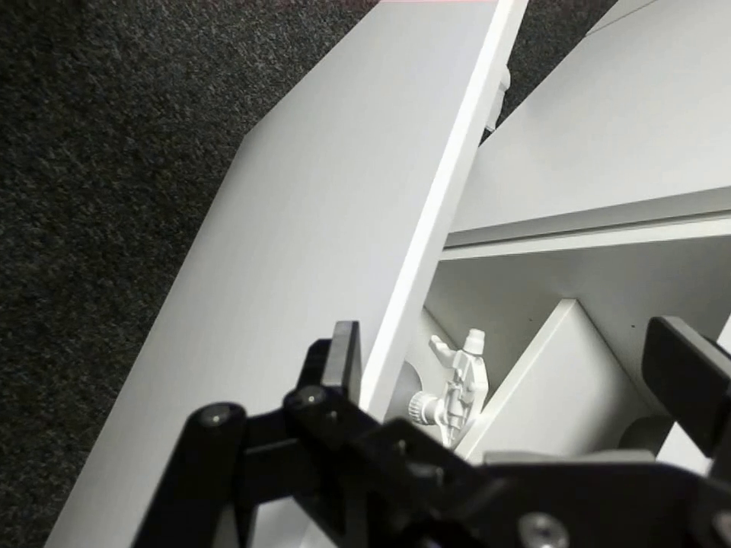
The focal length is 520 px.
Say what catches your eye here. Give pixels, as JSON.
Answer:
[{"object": "door", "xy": [306, 228]}]

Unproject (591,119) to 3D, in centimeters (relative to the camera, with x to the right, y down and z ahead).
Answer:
(26.8, -18.3, 60.2)

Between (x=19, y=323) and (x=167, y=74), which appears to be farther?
(x=167, y=74)

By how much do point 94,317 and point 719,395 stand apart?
724 millimetres

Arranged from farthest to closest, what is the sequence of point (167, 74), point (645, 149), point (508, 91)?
point (508, 91), point (167, 74), point (645, 149)

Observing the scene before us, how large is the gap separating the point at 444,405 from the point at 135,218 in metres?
0.495

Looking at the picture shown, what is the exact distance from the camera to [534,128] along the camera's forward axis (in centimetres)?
71.9

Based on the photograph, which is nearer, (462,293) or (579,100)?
(462,293)

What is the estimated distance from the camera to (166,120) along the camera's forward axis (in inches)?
29.45

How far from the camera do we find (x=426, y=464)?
0.283 feet

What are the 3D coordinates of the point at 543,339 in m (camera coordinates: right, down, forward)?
(0.168, 0.062, 0.482)

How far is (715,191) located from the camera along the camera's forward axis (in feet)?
1.114

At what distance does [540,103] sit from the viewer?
2.641ft

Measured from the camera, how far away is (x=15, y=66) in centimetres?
67.0

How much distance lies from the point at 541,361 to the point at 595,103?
35.9 cm

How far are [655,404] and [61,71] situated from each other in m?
0.813

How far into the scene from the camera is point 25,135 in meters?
0.672

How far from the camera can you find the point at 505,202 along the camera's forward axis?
57.0cm
